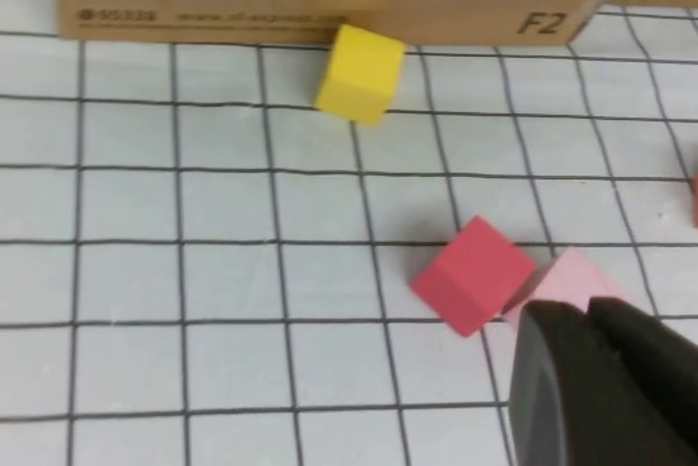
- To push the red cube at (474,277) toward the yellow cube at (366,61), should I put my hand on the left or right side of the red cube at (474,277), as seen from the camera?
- right
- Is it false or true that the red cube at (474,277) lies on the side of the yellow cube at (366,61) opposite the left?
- true
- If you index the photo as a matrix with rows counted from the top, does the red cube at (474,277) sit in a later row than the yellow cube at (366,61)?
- yes
